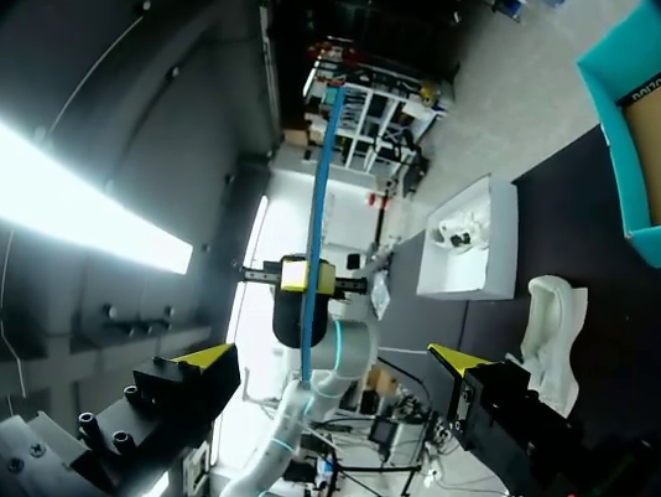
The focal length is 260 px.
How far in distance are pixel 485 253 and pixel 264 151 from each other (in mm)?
5365

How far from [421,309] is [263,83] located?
13.151 ft

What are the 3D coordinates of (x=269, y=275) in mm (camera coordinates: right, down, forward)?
(-68, 30, 285)

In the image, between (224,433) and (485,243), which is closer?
(485,243)

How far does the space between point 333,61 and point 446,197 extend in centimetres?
216.5

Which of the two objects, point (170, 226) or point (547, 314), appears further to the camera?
point (170, 226)

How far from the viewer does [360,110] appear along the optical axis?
343.7cm

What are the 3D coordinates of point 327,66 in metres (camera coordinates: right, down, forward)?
(-0.048, -2.271, 2.704)

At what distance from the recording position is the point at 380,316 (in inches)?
60.03

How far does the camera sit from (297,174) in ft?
17.21

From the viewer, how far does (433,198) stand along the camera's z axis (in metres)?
3.00

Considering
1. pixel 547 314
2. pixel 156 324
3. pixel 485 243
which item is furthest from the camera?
pixel 156 324

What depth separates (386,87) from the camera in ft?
9.61

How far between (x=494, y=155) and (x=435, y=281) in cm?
165.5

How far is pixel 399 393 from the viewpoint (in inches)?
91.64

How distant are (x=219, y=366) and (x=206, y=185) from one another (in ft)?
15.49

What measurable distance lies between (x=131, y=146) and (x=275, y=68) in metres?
2.44

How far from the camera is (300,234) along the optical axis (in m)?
5.02

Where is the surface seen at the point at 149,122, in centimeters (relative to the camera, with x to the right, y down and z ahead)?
(-208.6, -147.0, 222.7)

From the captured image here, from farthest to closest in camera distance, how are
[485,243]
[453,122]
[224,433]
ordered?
[224,433] > [453,122] > [485,243]

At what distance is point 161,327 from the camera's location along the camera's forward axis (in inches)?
122.24

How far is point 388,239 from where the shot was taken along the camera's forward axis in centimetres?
470.4

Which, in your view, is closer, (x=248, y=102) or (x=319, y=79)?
(x=319, y=79)
